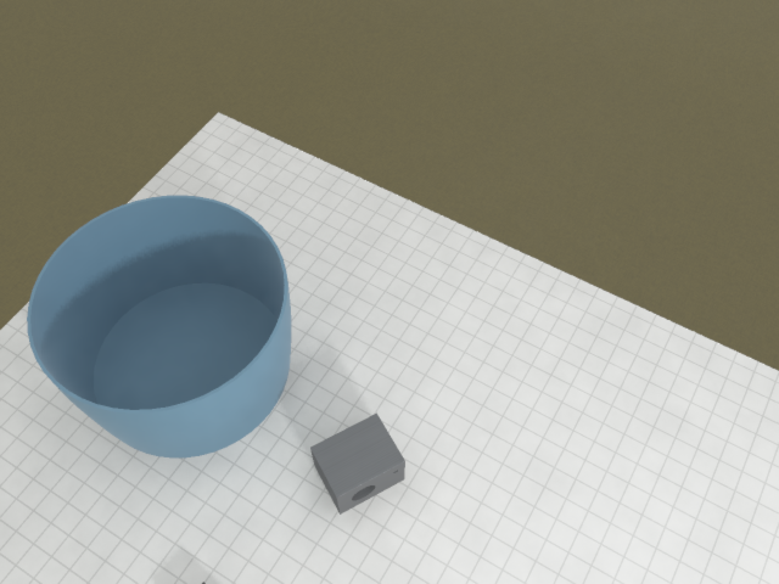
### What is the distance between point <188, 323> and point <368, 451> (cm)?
28.7 cm

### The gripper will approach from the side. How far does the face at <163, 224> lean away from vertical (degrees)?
4 degrees

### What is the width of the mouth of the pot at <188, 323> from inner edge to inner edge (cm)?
24.7 cm

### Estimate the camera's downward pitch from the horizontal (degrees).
57 degrees

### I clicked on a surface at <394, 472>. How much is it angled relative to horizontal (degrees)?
89 degrees

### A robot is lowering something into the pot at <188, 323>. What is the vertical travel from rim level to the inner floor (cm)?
14.6 cm

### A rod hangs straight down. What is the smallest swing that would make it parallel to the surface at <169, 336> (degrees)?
90 degrees

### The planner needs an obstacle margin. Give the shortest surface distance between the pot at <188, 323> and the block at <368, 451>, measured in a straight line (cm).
7.1 cm

